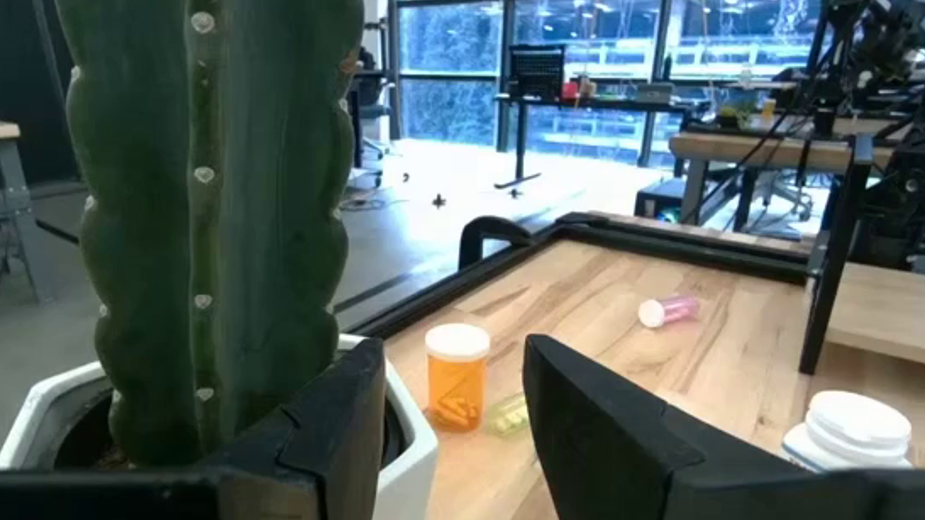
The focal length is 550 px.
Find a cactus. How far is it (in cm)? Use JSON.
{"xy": [214, 38], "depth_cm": 10.9}
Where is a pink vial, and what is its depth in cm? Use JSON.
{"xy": [670, 310], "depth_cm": 57.1}
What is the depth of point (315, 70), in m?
0.13
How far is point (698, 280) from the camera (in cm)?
65.2
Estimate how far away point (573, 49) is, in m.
4.17
